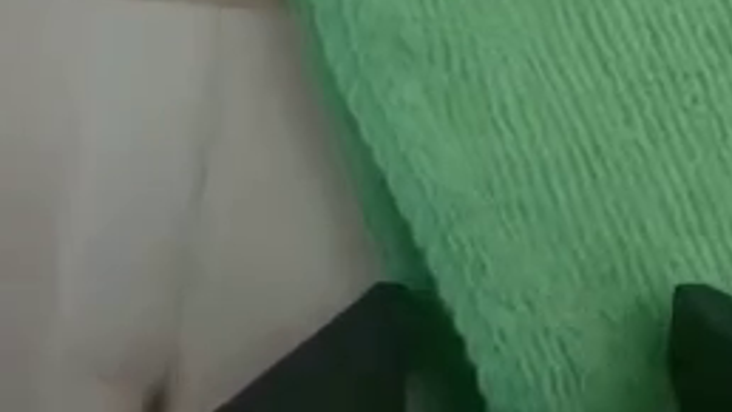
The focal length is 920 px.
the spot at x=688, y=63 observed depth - 11 cm.
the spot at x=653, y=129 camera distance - 11 cm.
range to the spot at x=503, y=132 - 11 cm.
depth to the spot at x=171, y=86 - 10 cm.
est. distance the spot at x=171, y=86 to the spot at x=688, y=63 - 6 cm.
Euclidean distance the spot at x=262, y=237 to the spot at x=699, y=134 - 5 cm.
